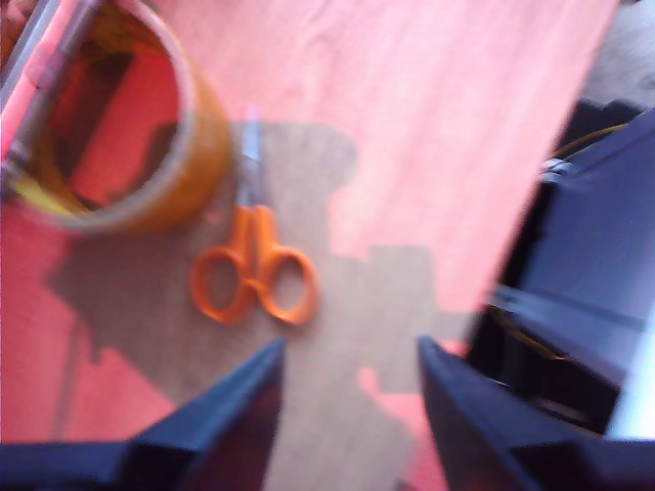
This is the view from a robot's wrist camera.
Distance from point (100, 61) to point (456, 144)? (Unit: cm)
16.7 cm
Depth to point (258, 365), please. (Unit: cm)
11.1 cm
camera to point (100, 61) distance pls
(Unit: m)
0.213 m
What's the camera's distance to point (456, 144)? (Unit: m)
0.209 m
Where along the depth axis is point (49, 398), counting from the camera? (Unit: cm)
21.6 cm
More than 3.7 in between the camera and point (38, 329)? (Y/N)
Y
